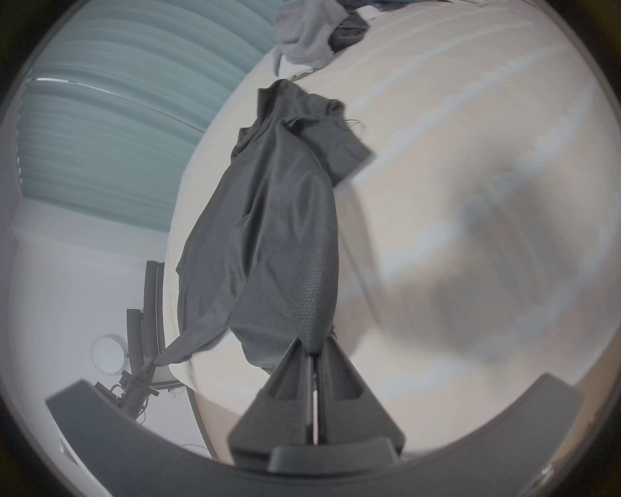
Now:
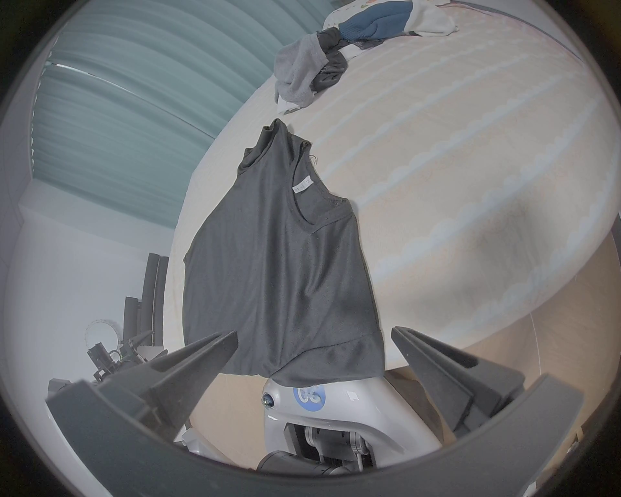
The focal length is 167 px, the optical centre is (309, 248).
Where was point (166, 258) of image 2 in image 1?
[163, 264]
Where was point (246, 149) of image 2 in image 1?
[242, 130]
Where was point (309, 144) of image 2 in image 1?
[341, 104]
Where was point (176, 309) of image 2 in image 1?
[175, 331]
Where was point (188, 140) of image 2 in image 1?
[176, 137]
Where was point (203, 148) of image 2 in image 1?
[193, 144]
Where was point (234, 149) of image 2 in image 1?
[226, 136]
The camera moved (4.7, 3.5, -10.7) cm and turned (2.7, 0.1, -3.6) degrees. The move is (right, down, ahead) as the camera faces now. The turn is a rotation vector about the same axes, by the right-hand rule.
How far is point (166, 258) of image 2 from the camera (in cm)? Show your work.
Same point in image 1: (163, 264)
Lens distortion: too large to triangulate
Estimated depth ≈ 191.6 cm
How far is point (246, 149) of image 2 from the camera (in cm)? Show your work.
Same point in image 1: (242, 130)
Lens distortion: too large to triangulate
Estimated depth ≈ 38.8 cm
